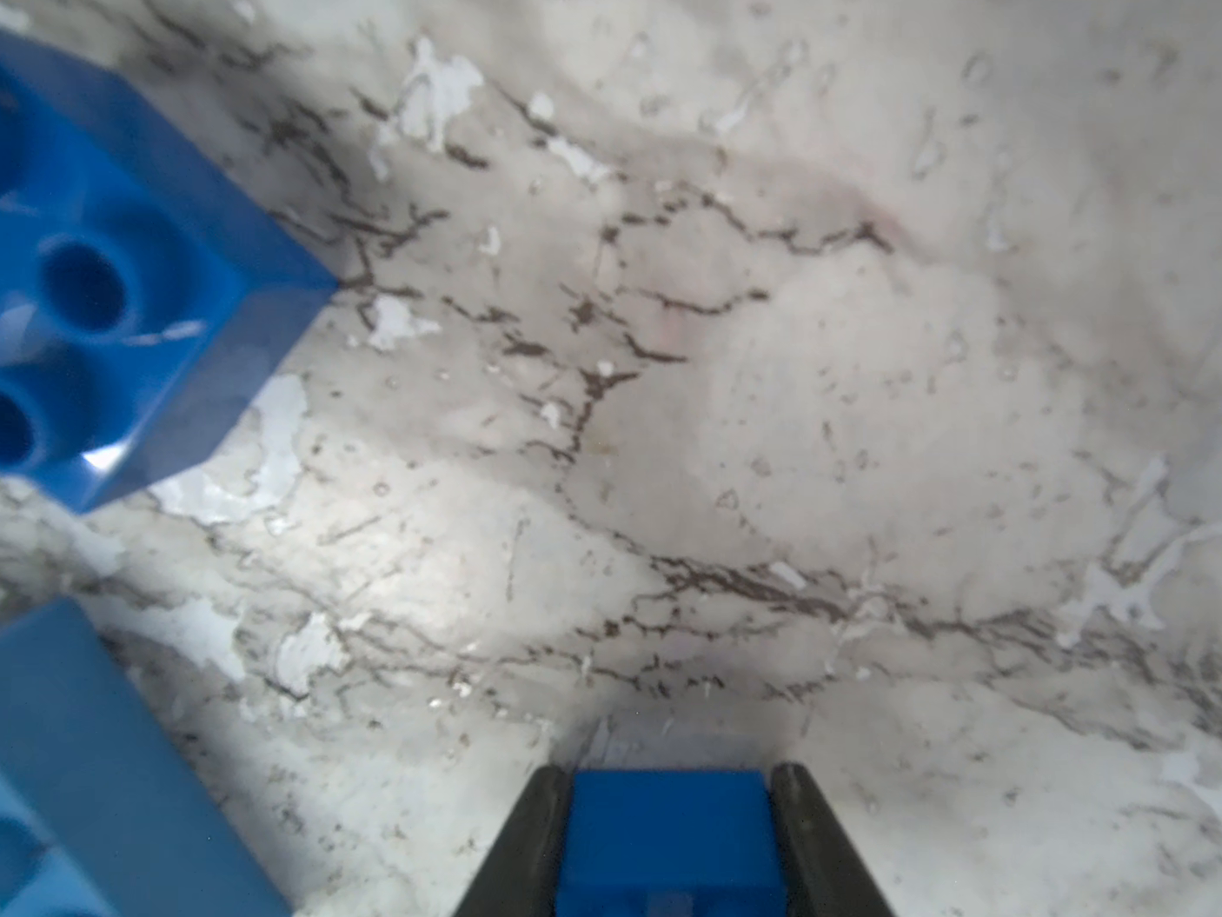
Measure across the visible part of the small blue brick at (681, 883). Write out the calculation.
Physical size ≈ 3.0 cm
Endpoints: (559, 883), (783, 883)
Size in the image = 783 − 559 = 224 px
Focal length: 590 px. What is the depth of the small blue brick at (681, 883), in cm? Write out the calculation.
Depth = focal length × physical size / size in the image = 590 × 3.0 / 224 = 7.9 cm
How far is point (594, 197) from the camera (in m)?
0.073
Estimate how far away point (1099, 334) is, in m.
0.082
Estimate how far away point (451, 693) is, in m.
0.092
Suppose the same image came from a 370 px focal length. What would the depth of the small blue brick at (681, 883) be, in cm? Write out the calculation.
Depth = focal length × physical size / size in the image = 370 × 3.0 / 224 = 5.0 cm
